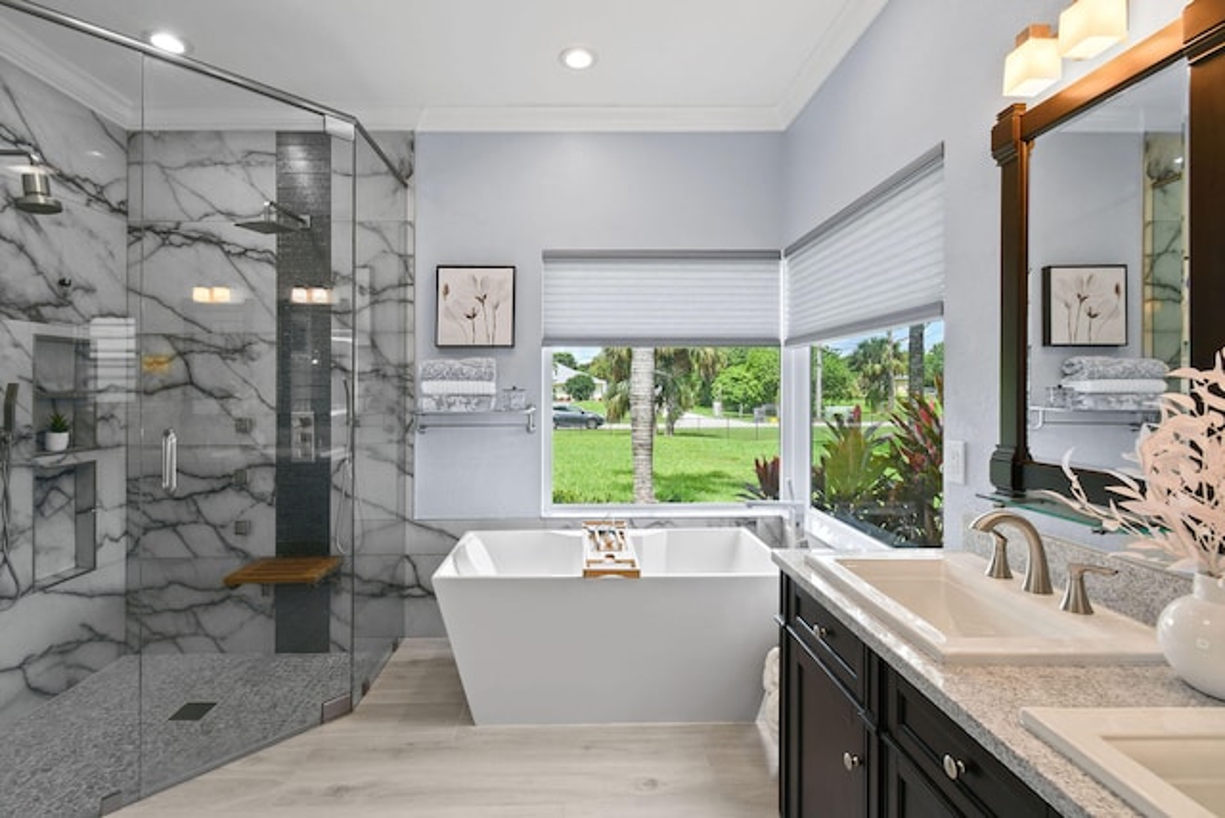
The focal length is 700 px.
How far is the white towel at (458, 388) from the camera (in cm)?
356.1
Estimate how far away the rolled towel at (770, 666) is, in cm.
262.7
